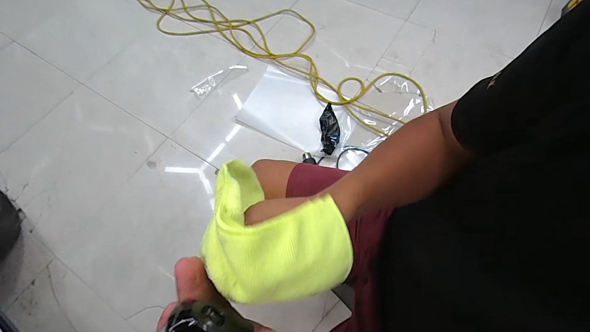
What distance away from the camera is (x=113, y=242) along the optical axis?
3.375 feet

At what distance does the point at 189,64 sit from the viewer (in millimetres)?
1388

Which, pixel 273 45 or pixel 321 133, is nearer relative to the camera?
pixel 321 133

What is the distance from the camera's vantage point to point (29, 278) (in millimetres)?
977

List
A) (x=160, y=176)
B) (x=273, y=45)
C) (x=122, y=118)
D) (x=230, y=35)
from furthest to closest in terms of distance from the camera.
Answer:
(x=273, y=45)
(x=230, y=35)
(x=122, y=118)
(x=160, y=176)

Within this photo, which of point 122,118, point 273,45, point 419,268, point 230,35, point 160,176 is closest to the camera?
point 419,268

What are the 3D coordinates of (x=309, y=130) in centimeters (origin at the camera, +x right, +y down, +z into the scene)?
(6.1, -15.1, 117.8)

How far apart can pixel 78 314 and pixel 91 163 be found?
1.882 ft

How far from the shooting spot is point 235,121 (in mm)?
1223

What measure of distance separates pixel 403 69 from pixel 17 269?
5.718 feet

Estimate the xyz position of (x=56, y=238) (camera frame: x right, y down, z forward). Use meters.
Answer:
(-0.887, 0.270, 1.032)

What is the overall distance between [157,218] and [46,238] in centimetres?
41.0

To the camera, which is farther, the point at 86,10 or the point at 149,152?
the point at 86,10

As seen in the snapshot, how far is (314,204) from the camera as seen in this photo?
0.25 metres

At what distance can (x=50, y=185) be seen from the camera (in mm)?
1126

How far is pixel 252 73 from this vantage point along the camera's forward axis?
1.35m

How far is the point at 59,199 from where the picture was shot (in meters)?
1.10

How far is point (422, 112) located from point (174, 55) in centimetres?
123.9

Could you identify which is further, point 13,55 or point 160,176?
point 13,55

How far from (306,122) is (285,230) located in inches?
39.51

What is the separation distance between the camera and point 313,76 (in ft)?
4.21

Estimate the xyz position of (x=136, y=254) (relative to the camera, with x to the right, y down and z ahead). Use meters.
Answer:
(-0.577, 0.320, 1.007)

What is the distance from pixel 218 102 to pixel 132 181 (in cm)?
49.1
